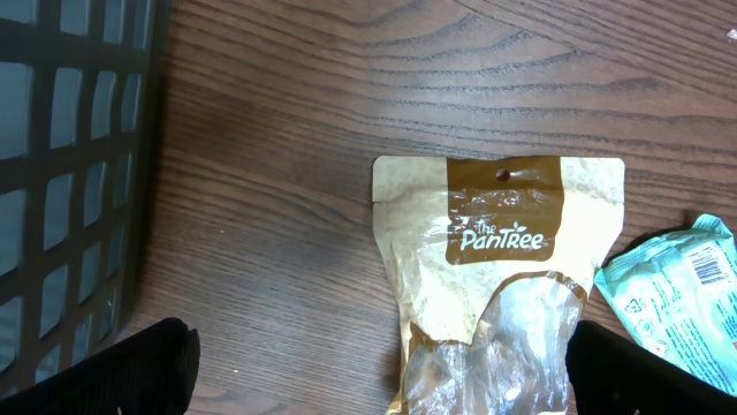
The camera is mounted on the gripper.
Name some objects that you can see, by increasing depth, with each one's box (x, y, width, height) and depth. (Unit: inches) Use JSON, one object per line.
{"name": "gray plastic basket", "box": [0, 0, 169, 395], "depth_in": 4.8}
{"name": "brown plastic pouch", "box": [373, 157, 251, 258], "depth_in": 8.8}
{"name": "teal snack packet", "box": [594, 214, 143, 181], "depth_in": 9.0}

